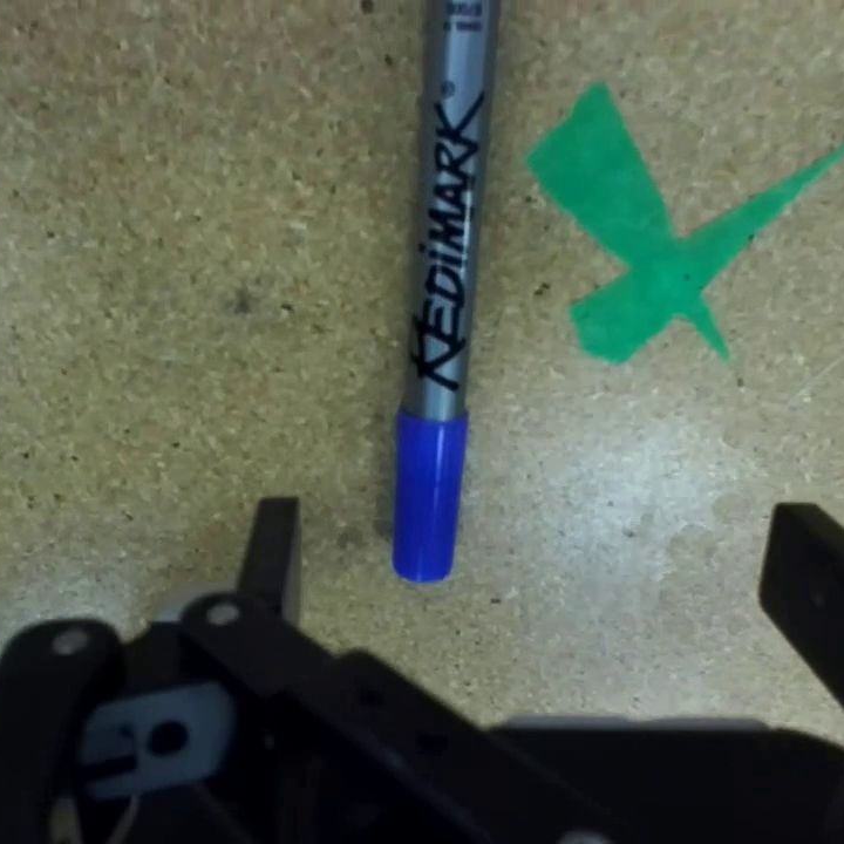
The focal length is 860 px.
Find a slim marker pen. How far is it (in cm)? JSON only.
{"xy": [444, 259], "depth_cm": 18.5}
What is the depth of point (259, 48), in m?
0.182
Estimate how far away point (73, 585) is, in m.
0.229
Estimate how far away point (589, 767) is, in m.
0.090
